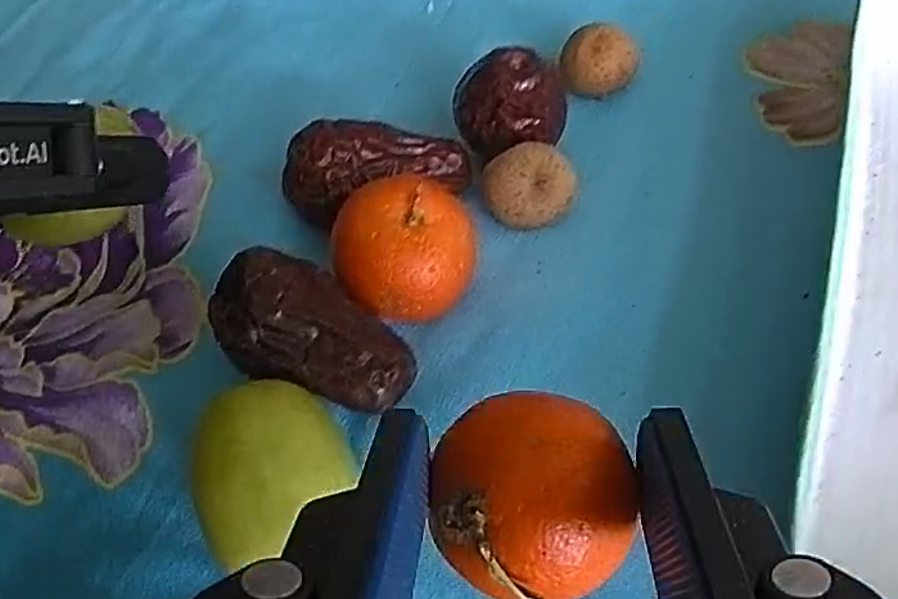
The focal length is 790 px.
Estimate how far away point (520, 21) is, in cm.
29.6
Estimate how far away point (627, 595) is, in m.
0.156
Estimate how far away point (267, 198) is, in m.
0.247
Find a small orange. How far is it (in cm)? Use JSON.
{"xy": [402, 242], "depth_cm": 19.6}
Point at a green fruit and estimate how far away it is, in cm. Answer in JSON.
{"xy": [267, 445], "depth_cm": 15.9}
